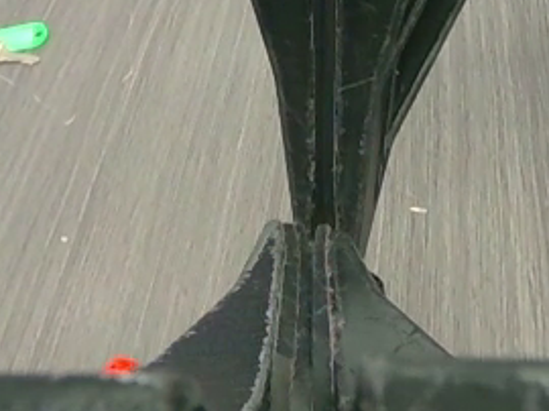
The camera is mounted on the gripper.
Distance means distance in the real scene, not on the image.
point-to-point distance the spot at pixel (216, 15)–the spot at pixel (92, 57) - 9 centimeters
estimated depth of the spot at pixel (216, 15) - 55 centimeters
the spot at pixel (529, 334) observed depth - 35 centimeters
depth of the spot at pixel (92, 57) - 54 centimeters
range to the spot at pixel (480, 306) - 37 centimeters
